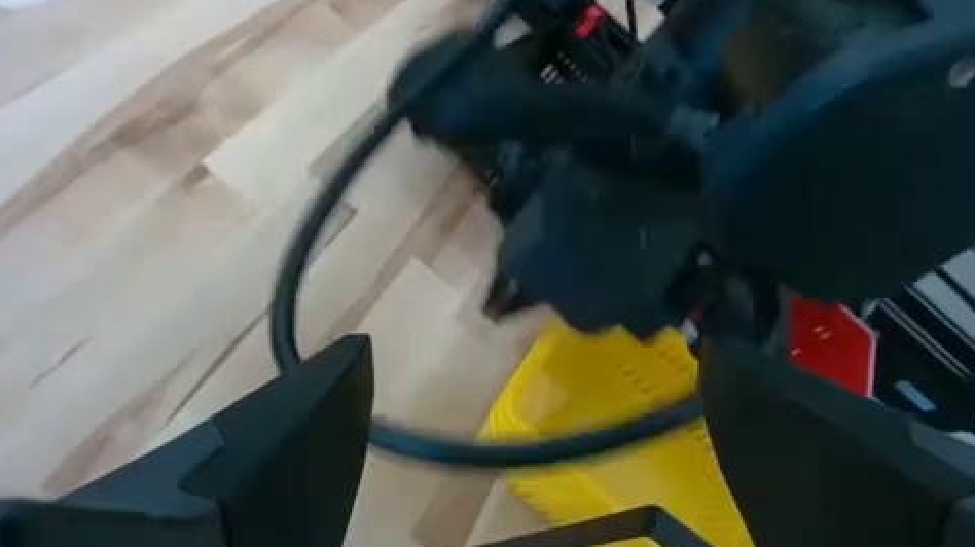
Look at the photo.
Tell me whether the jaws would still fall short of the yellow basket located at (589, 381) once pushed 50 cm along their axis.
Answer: no
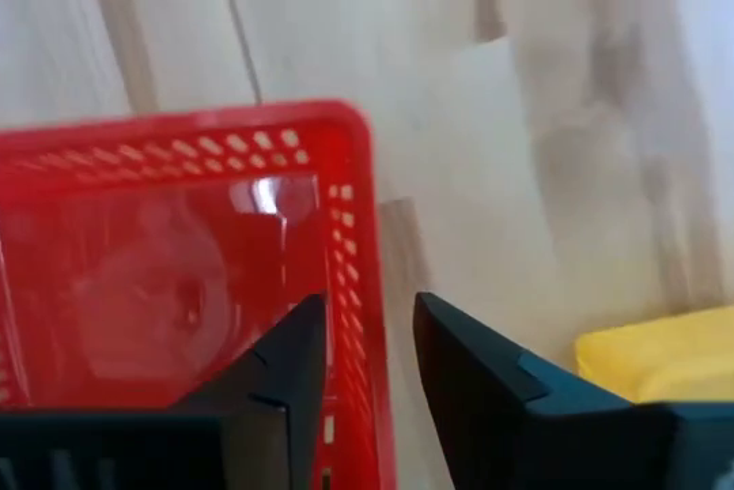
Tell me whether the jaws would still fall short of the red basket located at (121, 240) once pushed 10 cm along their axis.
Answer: no
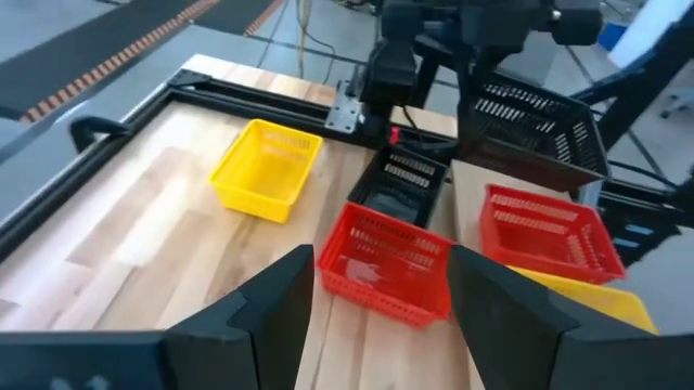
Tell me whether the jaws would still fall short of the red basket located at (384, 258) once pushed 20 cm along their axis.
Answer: yes
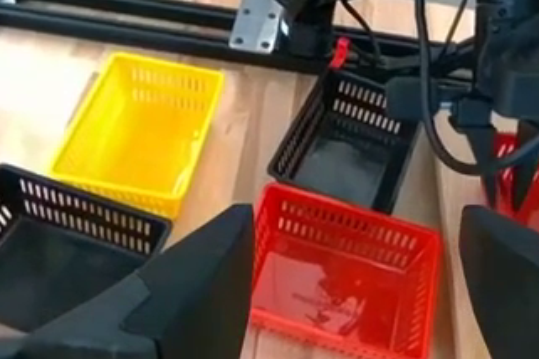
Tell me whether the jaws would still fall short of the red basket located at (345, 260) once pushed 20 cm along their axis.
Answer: yes
